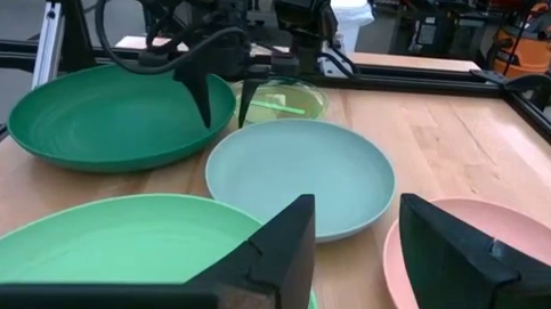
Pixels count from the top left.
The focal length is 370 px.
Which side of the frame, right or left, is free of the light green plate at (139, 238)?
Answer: right
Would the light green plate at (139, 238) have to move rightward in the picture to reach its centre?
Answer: yes
